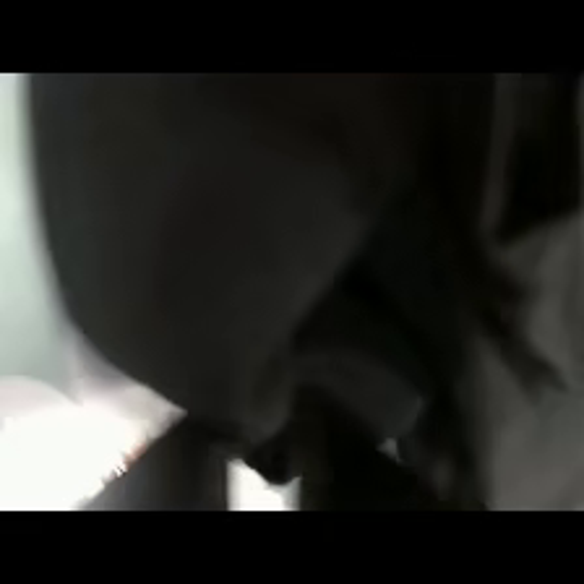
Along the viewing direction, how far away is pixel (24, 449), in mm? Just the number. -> 143
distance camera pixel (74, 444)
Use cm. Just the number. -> 15.1
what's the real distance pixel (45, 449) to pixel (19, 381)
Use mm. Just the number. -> 20
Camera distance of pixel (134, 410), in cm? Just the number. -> 15.7
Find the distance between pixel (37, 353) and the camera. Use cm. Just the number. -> 13.5
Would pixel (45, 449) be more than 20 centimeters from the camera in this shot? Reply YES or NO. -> NO
